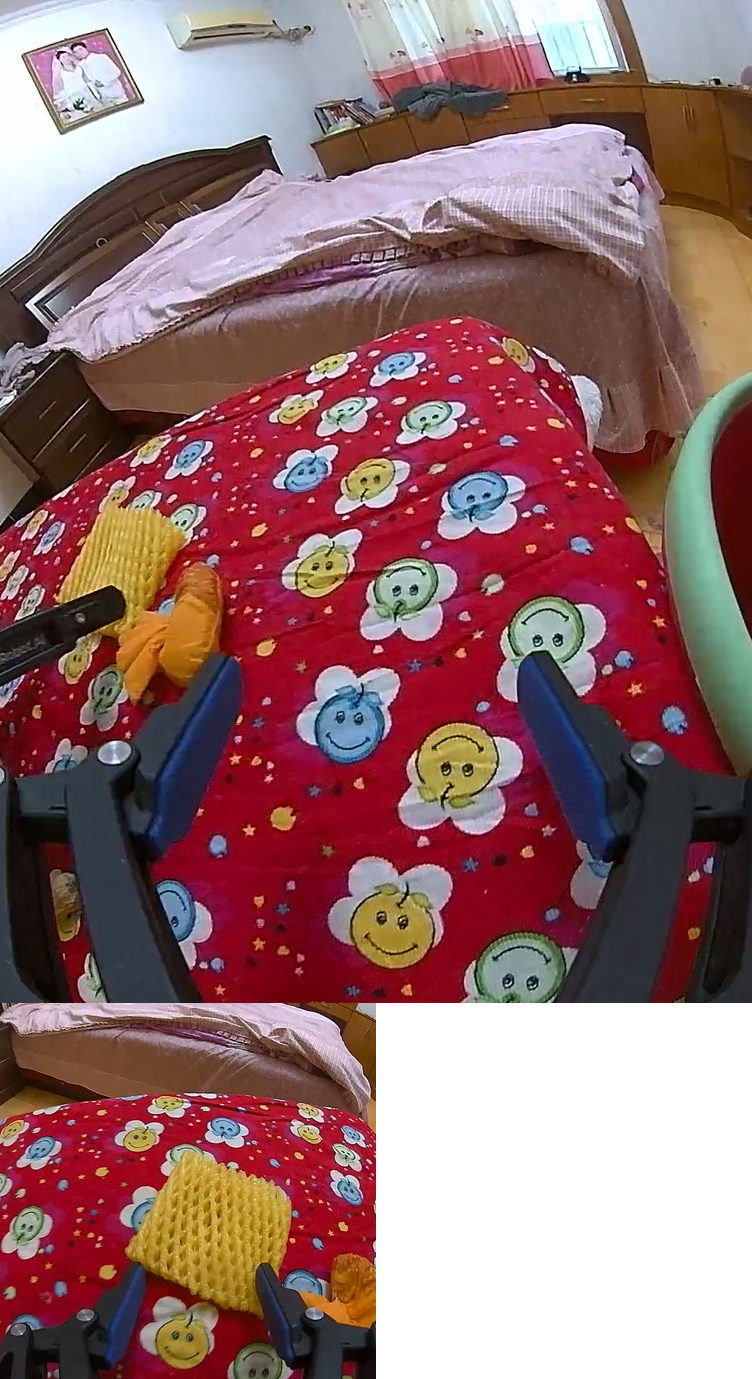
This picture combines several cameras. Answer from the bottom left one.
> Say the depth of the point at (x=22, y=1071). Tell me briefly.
117.4cm.
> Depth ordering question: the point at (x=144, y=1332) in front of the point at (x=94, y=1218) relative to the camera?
yes
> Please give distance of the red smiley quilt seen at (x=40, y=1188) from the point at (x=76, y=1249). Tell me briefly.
Close to 6.0cm.
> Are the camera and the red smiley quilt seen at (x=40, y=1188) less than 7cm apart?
no
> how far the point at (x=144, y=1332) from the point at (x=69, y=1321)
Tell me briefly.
About 4.7cm, straight-line.
